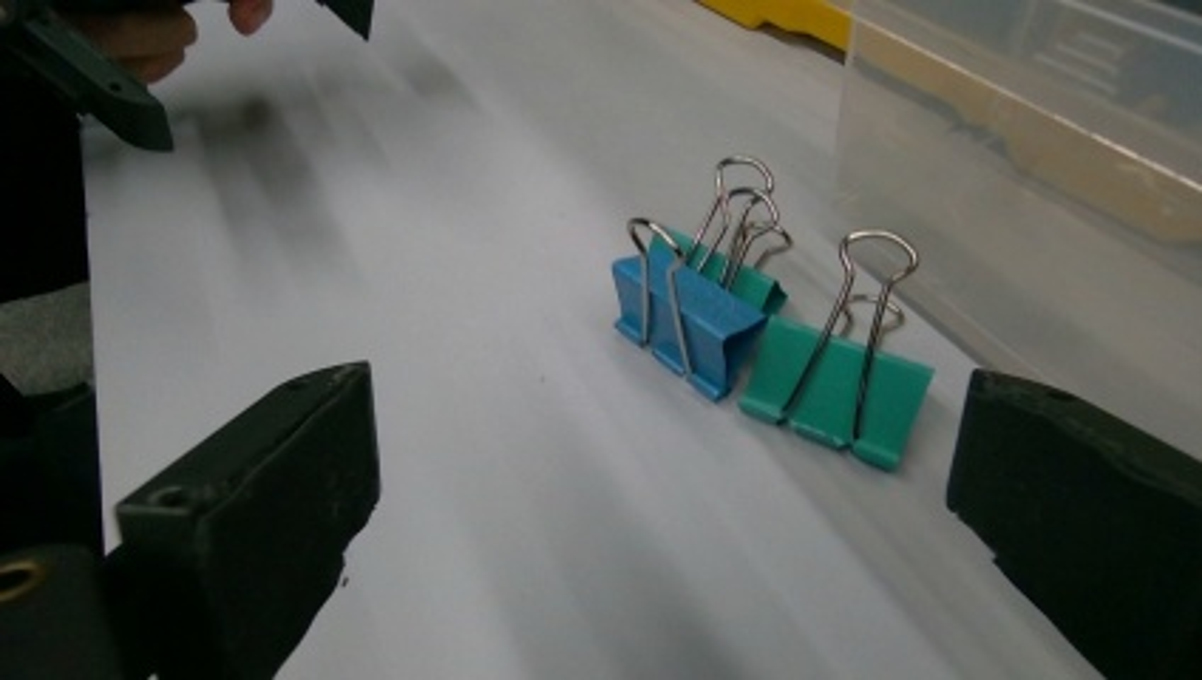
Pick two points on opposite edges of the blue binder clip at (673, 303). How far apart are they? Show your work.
True span ~ 4.5 cm
Opposite edges: (618, 262), (747, 358)
Span in pixels = sqrt((747 - 618)**2 + (358 - 262)**2) = 161 px
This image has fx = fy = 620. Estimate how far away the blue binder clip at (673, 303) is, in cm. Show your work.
Depth = focal length * true span / span in pixels = 620 * 4.5 / 161 = 17.3 cm
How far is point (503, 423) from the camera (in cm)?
18.1
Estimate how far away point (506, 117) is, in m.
0.278
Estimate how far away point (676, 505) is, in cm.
15.8
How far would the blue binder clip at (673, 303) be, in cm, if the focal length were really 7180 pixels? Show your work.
Depth = focal length * true span / span in pixels = 7180 * 4.5 / 161 = 200.7 cm
